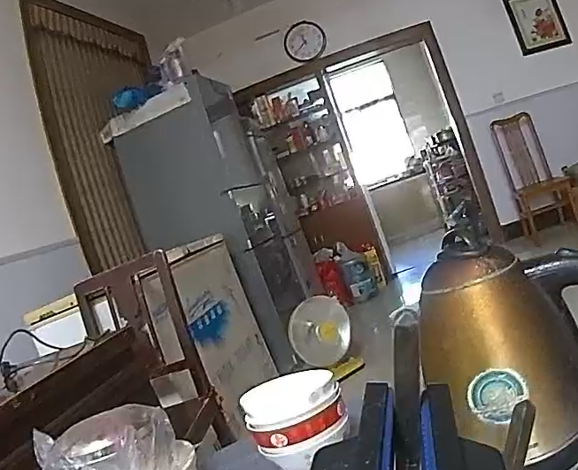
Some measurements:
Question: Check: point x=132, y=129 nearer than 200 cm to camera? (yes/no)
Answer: no

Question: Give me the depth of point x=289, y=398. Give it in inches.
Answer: about 23 in

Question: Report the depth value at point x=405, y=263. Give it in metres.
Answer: about 4.73 m

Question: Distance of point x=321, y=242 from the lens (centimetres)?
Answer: about 470 cm

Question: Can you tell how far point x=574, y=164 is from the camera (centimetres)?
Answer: about 418 cm

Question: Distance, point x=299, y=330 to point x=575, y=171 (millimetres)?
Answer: about 2790 mm

